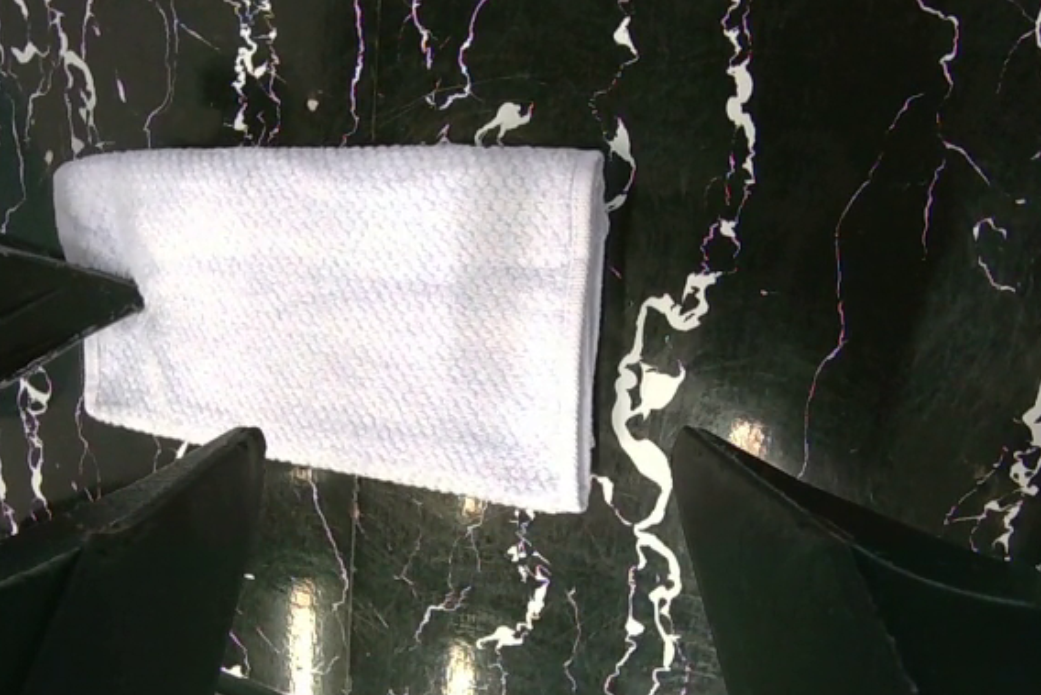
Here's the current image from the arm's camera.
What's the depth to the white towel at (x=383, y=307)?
272 mm
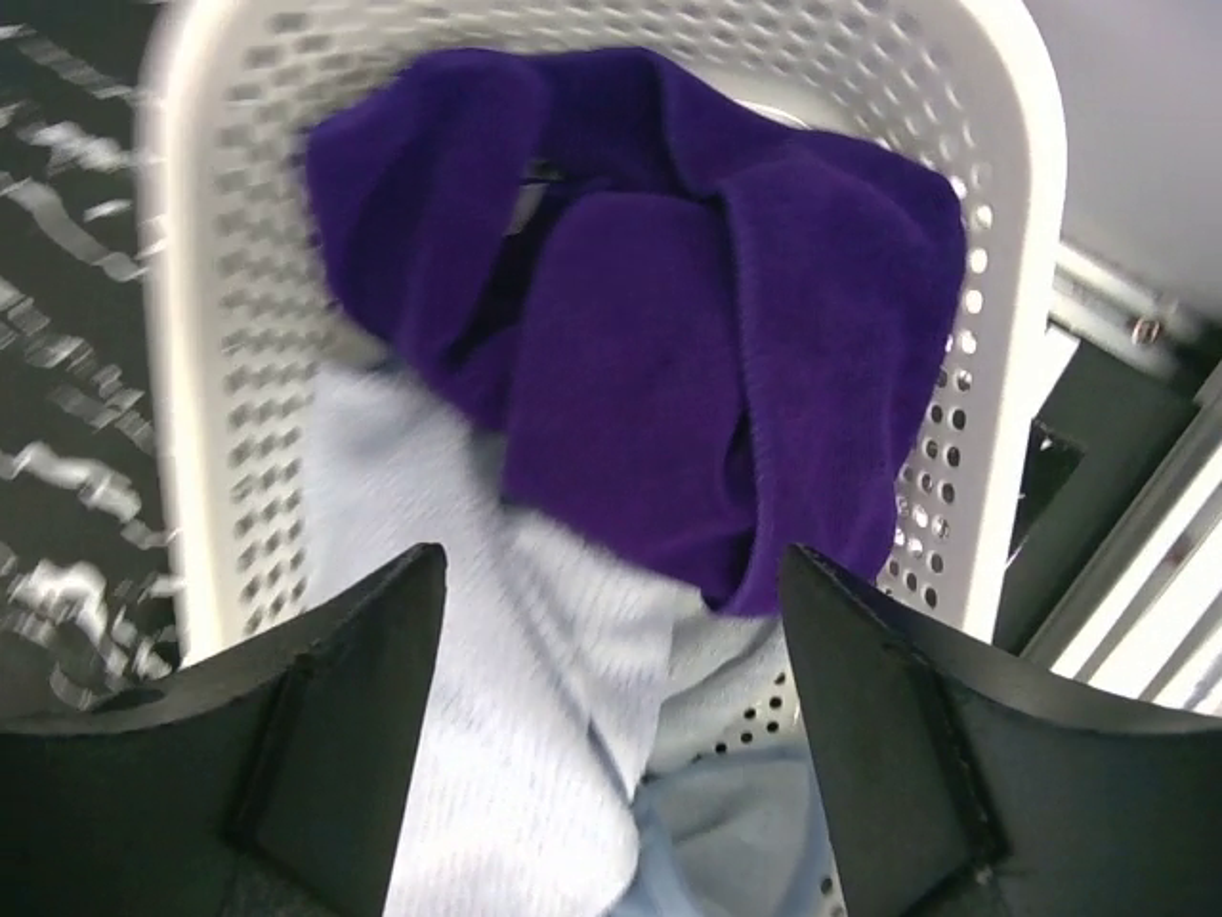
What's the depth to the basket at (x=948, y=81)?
215 mm
